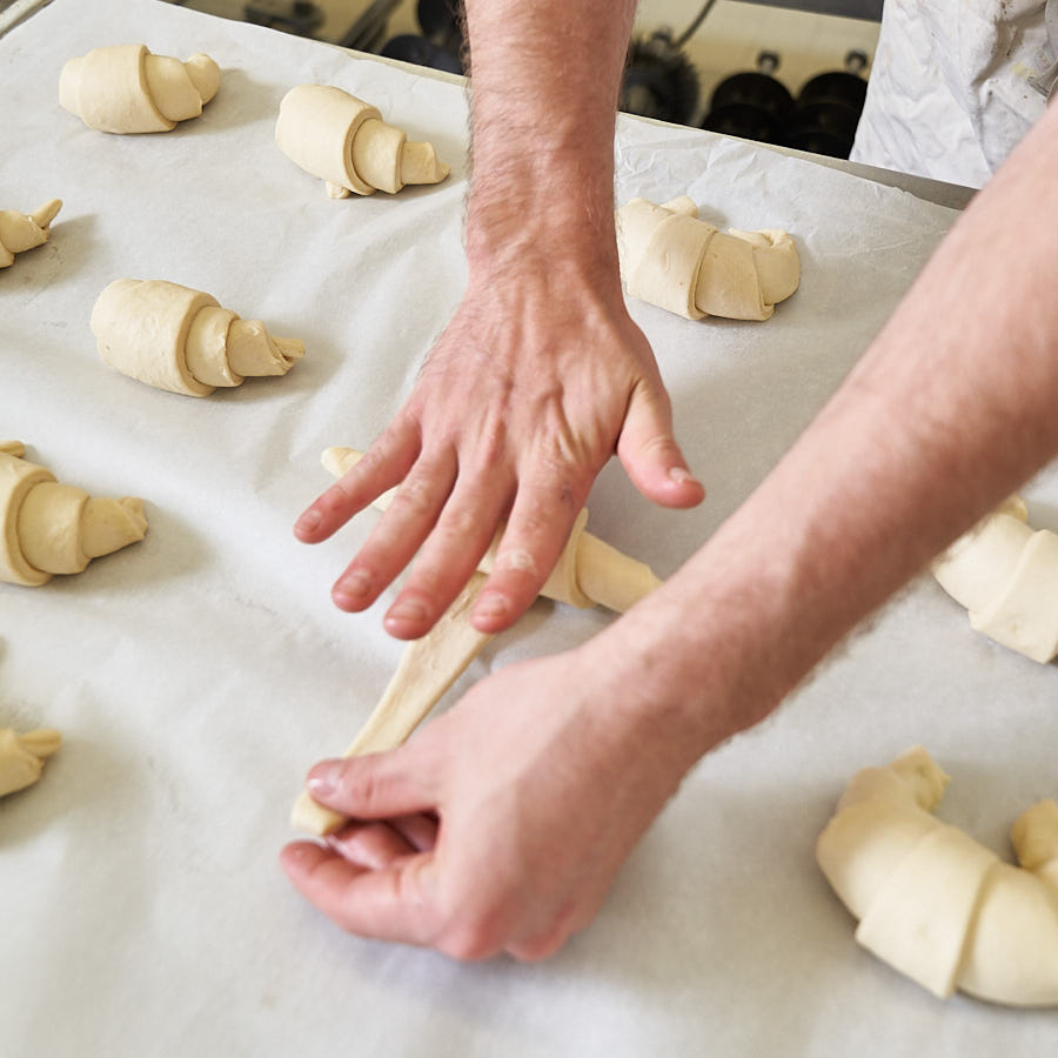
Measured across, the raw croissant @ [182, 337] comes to 0.056 m.
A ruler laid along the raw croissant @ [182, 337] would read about 0.110 m.
